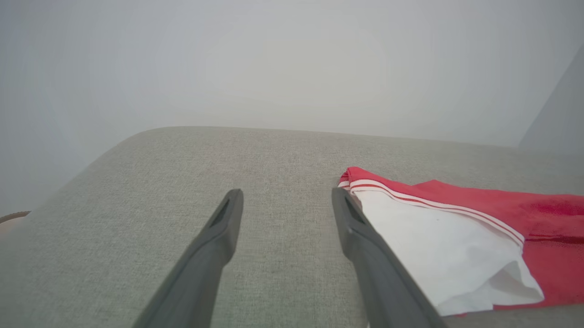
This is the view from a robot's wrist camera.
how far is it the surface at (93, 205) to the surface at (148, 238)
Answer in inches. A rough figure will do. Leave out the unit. 4
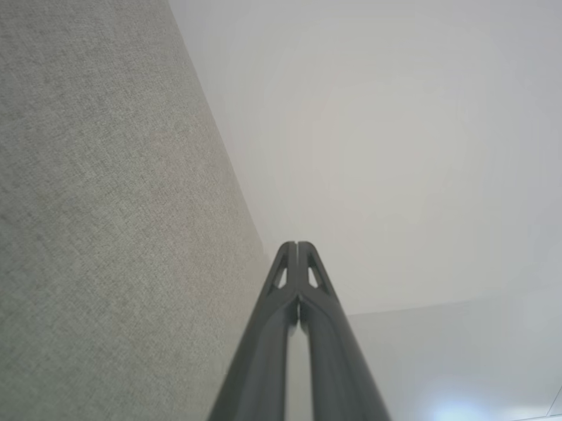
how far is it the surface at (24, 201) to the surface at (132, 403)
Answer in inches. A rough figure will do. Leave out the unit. 5
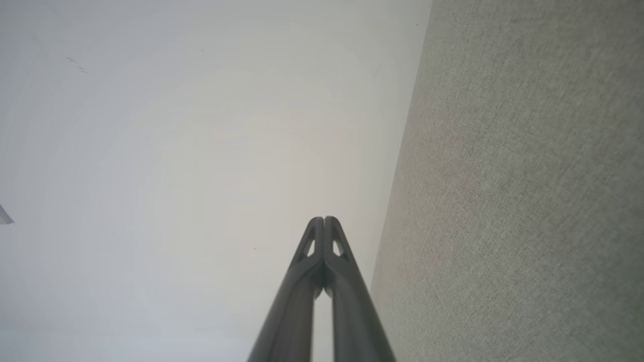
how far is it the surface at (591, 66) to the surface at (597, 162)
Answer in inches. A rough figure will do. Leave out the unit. 2
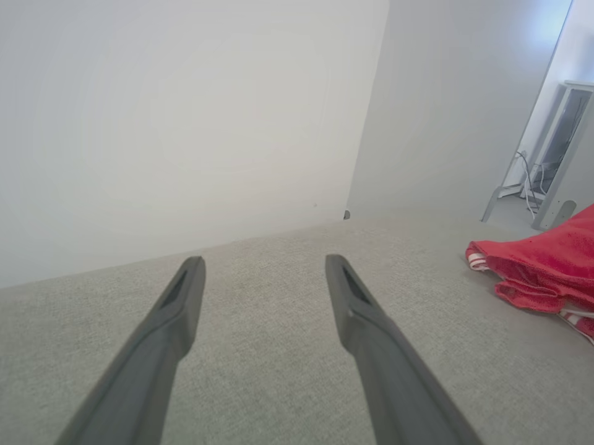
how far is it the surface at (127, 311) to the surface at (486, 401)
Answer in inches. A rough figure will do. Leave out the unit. 11
